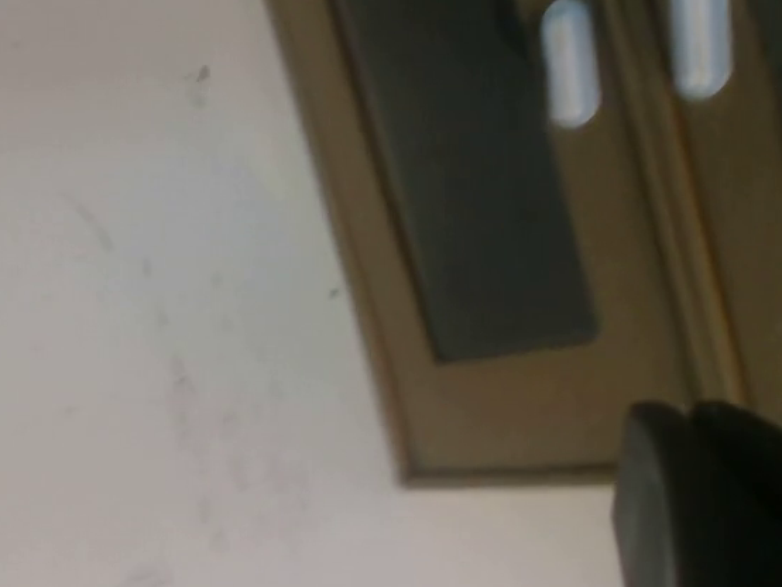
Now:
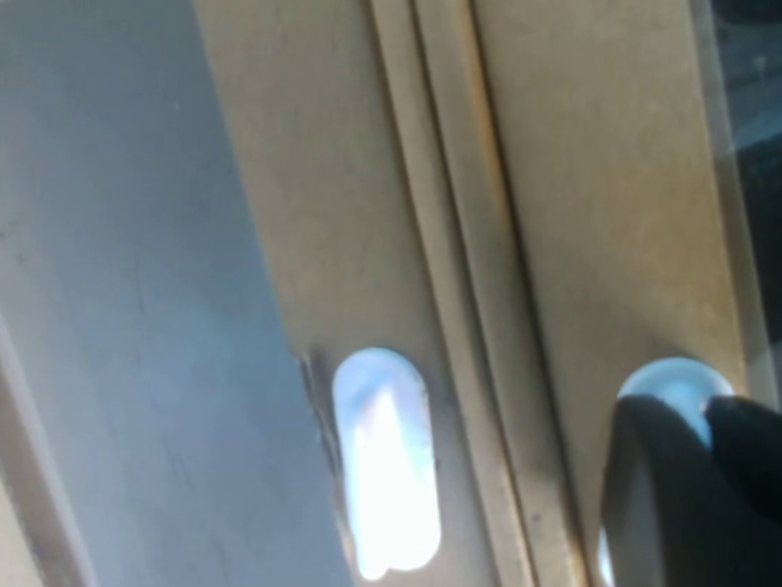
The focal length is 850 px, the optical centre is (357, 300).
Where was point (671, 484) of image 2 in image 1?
on the gripper
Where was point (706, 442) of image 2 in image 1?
on the gripper
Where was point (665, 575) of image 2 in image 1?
on the gripper
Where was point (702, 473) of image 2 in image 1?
on the gripper
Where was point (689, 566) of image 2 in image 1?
on the gripper
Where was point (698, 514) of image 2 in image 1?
on the gripper
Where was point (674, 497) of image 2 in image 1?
on the gripper
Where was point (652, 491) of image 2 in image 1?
on the gripper
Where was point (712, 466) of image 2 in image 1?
on the gripper
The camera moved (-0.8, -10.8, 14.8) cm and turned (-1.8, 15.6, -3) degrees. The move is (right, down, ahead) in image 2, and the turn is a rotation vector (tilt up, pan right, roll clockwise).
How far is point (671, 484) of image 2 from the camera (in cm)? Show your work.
Match in image 1: it moves with the camera, so can't triangulate
Depth ≈ 8.6 cm
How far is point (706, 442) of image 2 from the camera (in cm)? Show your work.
Match in image 1: it moves with the camera, so can't triangulate
Depth ≈ 10.1 cm
